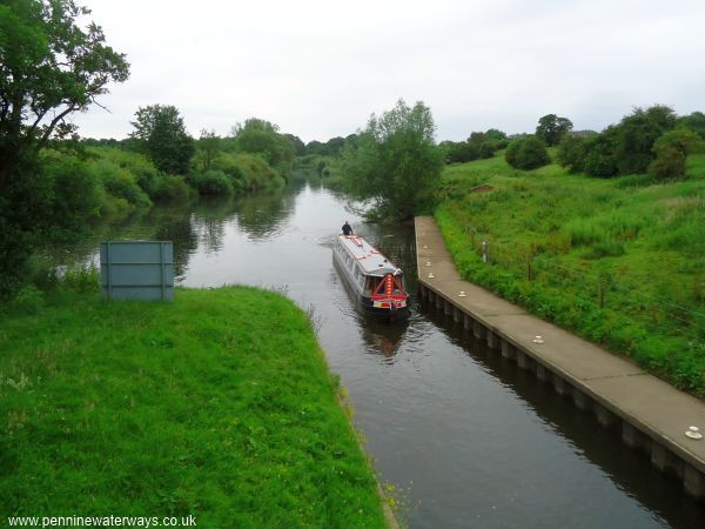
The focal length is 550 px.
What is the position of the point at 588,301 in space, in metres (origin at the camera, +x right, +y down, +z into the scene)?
(8.10, 1.27, 18.88)

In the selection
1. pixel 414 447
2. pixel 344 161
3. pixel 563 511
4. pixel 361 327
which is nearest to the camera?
pixel 563 511

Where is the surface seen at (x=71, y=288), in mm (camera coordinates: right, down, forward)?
(-9439, 808, 18422)

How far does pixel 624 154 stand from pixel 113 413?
185ft

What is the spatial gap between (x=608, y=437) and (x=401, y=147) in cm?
4198

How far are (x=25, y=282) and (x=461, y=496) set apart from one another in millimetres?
13907

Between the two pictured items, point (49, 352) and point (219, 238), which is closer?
point (49, 352)

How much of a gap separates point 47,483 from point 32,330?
7053 mm

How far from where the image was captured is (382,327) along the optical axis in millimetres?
22875

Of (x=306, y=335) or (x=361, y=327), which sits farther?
(x=361, y=327)

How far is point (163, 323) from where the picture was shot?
14109 millimetres

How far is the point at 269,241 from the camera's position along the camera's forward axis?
4484 cm

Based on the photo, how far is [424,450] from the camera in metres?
13.1

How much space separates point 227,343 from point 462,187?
1852 inches

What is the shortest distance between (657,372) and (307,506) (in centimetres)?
1073

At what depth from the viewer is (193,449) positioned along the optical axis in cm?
884

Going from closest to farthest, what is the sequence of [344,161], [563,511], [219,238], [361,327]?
[563,511] → [361,327] → [219,238] → [344,161]

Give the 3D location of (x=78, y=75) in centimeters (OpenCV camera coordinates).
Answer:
(-806, -554, 1614)

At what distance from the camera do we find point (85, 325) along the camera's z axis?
13.7 metres

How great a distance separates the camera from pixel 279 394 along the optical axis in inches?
474

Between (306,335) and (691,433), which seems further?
(306,335)

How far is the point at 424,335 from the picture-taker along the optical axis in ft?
73.0

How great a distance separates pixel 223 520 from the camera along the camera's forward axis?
748 cm
